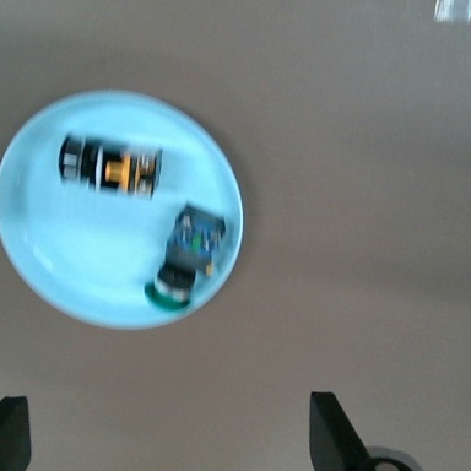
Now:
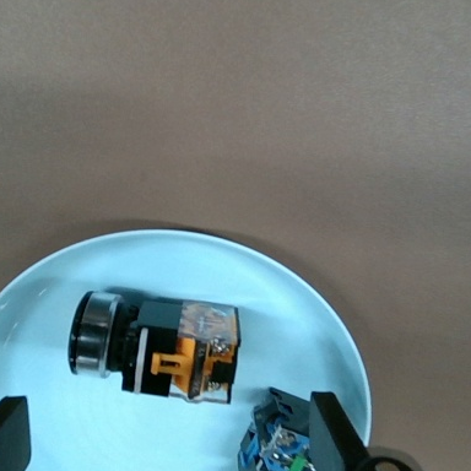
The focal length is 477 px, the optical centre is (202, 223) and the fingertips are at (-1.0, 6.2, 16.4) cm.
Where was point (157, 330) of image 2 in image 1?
[109, 154]
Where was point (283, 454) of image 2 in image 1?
[188, 236]
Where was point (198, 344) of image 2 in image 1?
[131, 160]
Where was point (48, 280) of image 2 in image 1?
[46, 128]
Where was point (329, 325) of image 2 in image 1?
[220, 164]
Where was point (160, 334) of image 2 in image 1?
[110, 156]
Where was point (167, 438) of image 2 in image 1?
[123, 235]
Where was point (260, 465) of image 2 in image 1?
[174, 244]
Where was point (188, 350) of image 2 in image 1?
[126, 164]
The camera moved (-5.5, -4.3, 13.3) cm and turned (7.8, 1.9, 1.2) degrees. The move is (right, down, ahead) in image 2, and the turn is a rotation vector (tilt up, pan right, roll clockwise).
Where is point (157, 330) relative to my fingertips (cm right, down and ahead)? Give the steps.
In image 1: (109, 154)
Lens distortion: small
With the camera's turn undone = (109, 154) rotated by (-7.8, -1.9, -1.2) degrees = (93, 221)
Parallax in y = 221 - 330 = -109 px
Pixels from centre = 221 - 223 = -2 px
Depth = (focal length * move down - pixels from centre * move ahead) / parallax = (477 * (-4.3) - (-2) * 13.3) / (-109) = (-2051.1 - (-26.6)) / (-109) = -2024.5 / (-109) = 18.6 cm
Right of the camera = (x - centre x) * depth / focal length = (157 - 202) * 18.6 / 477 = -1.8 cm
Down from the camera = (y - centre y) * depth / focal length = (330 - 223) * 18.6 / 477 = 4.2 cm
Offset = (right, down, depth) - fingertips = (-1.8, 4.2, 18.6) - (-1.0, 6.2, 16.4) = (-0.8, -2.0, 2.2) cm
Between the fingers? no
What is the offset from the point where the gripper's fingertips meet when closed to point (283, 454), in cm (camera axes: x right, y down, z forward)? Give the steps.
In image 1: (188, 236)
Lens distortion: small
With the camera's turn undone = (188, 236) rotated by (-7.8, -1.9, -1.2) degrees = (173, 302)
Parallax in y = 302 - 454 = -152 px
Pixels from centre = 302 - 223 = 79 px
Depth = (focal length * move down - pixels from centre * move ahead) / parallax = (477 * (-4.3) - 79 * 13.3) / (-152) = (-2051.1 - 1050.7) / (-152) = -3101.8 / (-152) = 20.4 cm
Right of the camera = (x - centre x) * depth / focal length = (283 - 202) * 20.4 / 477 = 3.5 cm
Down from the camera = (y - centre y) * depth / focal length = (454 - 223) * 20.4 / 477 = 9.9 cm
Offset = (right, down, depth) - fingertips = (3.5, 9.9, 20.4) - (-1.0, 6.2, 16.4) = (4.5, 3.7, 4.0) cm
Between the fingers? no
